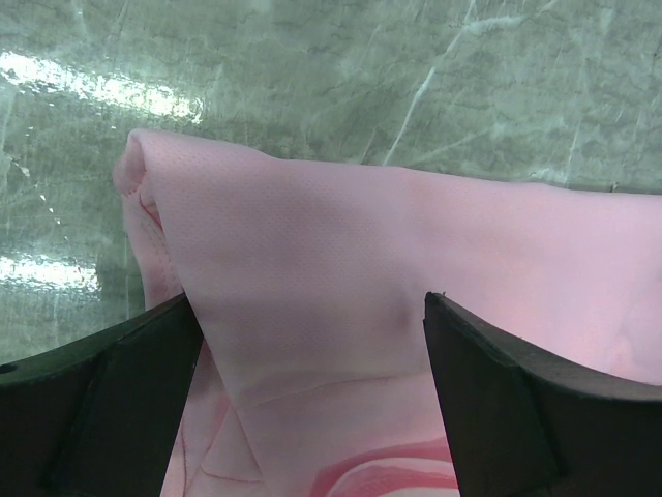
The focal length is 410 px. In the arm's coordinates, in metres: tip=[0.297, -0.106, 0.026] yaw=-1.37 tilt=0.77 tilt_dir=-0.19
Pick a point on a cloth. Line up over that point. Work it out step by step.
Cloth: at (306, 263)
Going straight down, the gripper lands at: (311, 297)
Offset right in the picture ~ -0.002 m
Offset up in the picture ~ 0.013 m
Picture right, in the arm's axes = (cos(yaw), sin(yaw)) = (cos(-1.37), sin(-1.37)) = (0.199, -0.980)
Picture up, in the arm's axes = (-sin(yaw), cos(yaw)) = (0.980, 0.199)
Move = offset right * picture right + offset up * picture up = -0.002 * (0.199, -0.980) + 0.013 * (0.980, 0.199) = (0.012, 0.005) m
Goal = tip + move = (0.297, -0.106) + (0.012, 0.005) = (0.309, -0.101) m
Length of the move = sqrt(0.012**2 + 0.005**2) = 0.013 m
Lined up before moving (within 0.02 m)? 0.013 < 0.02, so yes
